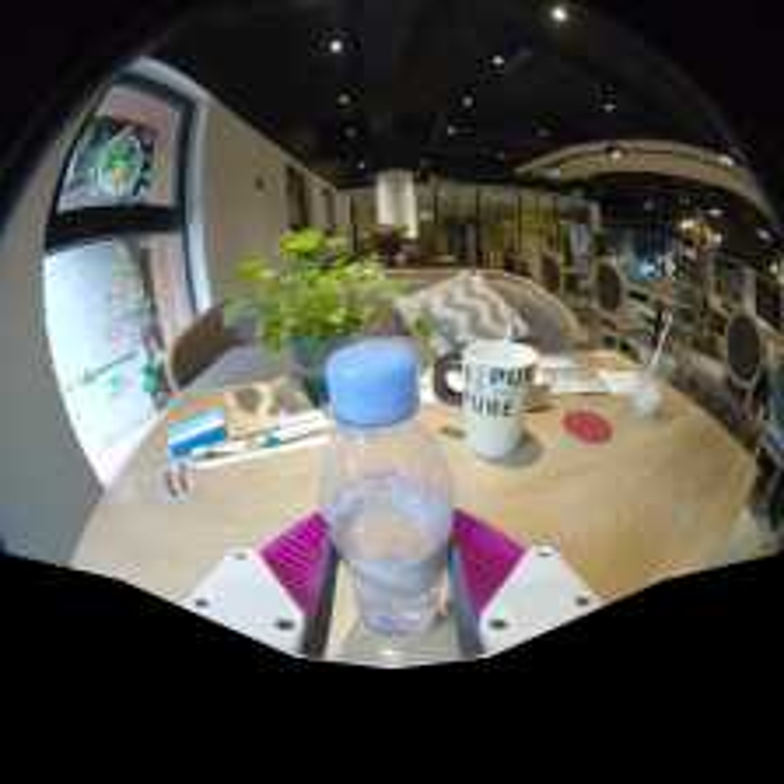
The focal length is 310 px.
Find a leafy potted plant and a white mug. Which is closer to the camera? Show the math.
Leafy potted plant: at (316, 302), depth ≈ 46.6 cm
White mug: at (498, 397), depth ≈ 32.9 cm
Depths: 32.9 < 46.6
Answer: white mug
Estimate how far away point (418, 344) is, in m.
1.394
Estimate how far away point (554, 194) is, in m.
4.808
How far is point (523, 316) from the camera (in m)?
1.391
